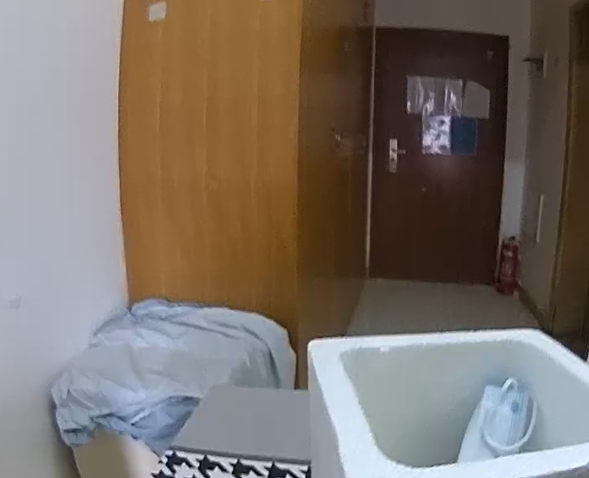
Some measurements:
1. Compare the surface at (536, 10) with the surface at (108, 83): which one is closer to the camera?
surface at (108, 83)
2. Say which is more distant from the camera: the surface at (280, 36) or the surface at (567, 271).
surface at (567, 271)
3. The surface at (280, 36) to the surface at (217, 290), how far? I need it in m.
0.80
4. Depth reading at the surface at (369, 98)? I need it in m.
3.70
5. Please report the distance between the lens and the surface at (217, 290). I need it in m.
1.56
6. In this photo, does the surface at (486, 28) lie less than 2 metres from the point the shot was taken from? True or false?
false
